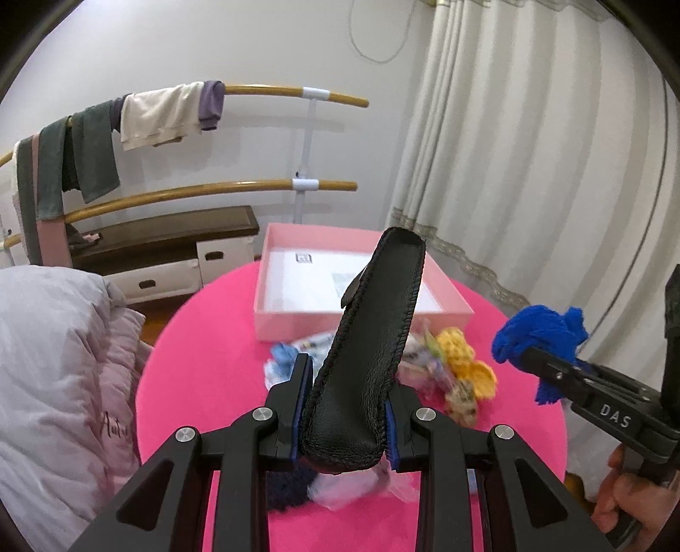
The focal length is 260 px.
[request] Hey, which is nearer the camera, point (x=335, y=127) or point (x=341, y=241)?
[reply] point (x=341, y=241)
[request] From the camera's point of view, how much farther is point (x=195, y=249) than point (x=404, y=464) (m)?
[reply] 1.24 m
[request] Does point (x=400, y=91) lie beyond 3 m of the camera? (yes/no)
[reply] no
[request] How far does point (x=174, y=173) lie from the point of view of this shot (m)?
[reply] 1.25 m
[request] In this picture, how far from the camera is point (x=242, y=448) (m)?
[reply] 0.06 m
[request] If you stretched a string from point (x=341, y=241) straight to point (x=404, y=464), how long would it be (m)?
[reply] 0.54 m
